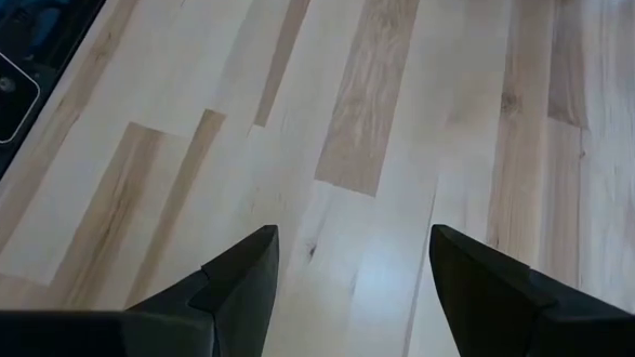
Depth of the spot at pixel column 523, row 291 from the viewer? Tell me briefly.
The spot at pixel column 523, row 291 sits about 6.4 cm away.

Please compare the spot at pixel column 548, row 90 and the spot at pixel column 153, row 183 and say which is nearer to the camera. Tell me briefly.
The spot at pixel column 153, row 183 is nearer.

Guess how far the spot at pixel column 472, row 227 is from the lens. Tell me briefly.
25.5 cm from the camera.

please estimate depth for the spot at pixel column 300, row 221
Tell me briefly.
Looks like 23.6 cm.

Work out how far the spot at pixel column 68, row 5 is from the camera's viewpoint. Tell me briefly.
Its depth is about 25.2 cm.

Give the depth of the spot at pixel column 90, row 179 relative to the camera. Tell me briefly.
It's 22.2 cm away.

